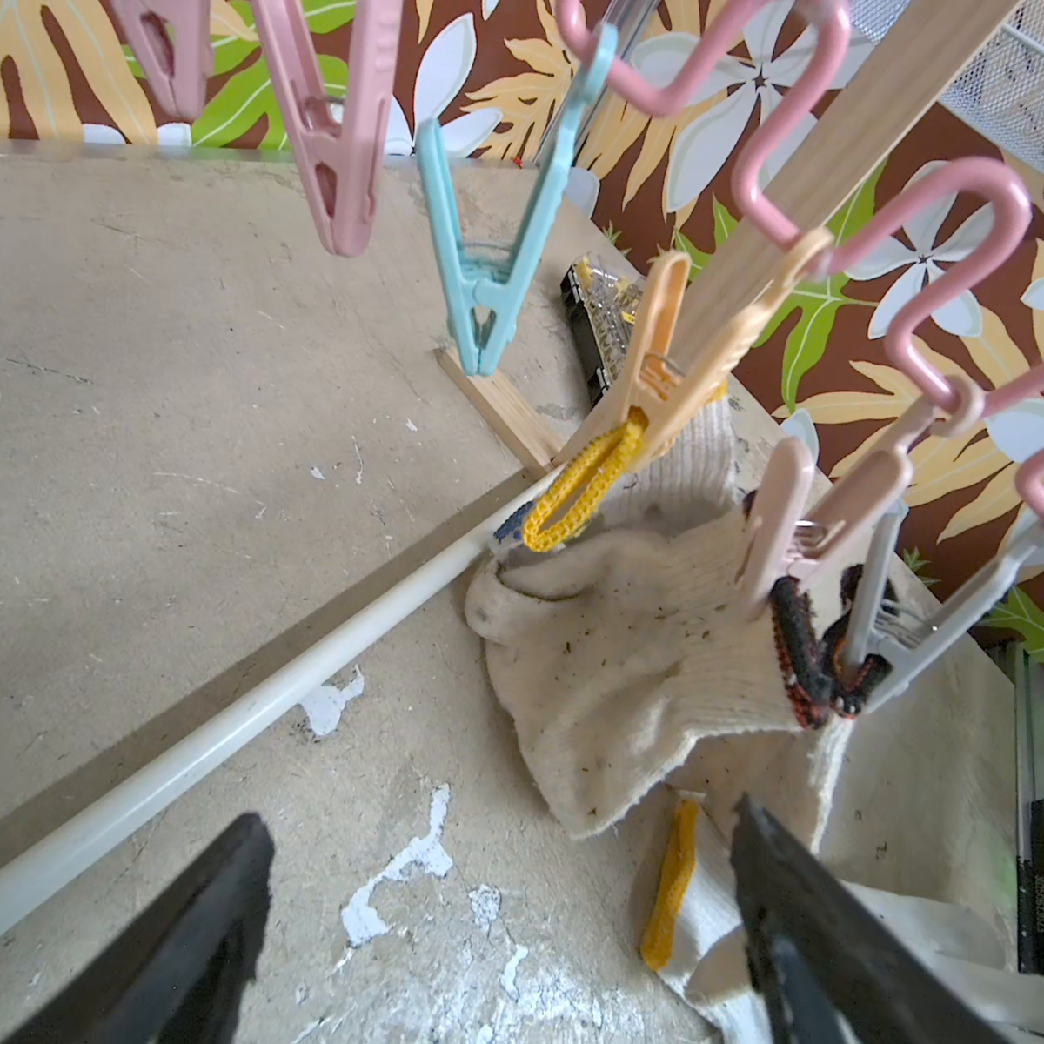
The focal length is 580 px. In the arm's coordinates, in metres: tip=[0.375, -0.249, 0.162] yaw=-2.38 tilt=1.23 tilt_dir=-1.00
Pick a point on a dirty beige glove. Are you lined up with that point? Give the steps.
Dirty beige glove: pixel (631, 650)
Spot straight below the gripper: (307, 948)
Gap right in the image ≈ 0.080 m
Gap up in the image ≈ 0.080 m
Image right, in the arm's axes = (cos(yaw), sin(yaw)) = (cos(-2.38), sin(-2.38)) = (-0.724, -0.690)
Image up, in the arm's axes = (-sin(yaw), cos(yaw)) = (0.690, -0.724)
Move = gap right × image right + gap up × image up = 0.080 × (-0.724, -0.690) + 0.080 × (0.690, -0.724) = (-0.003, -0.113) m
Target = tip + move = (0.375, -0.249) + (-0.003, -0.113) = (0.372, -0.362) m
Length of the move = √((-0.003)² + (-0.113)²) = 0.113 m
Lined up (within 0.02 m)? 0.113 ≥ 0.02, so no
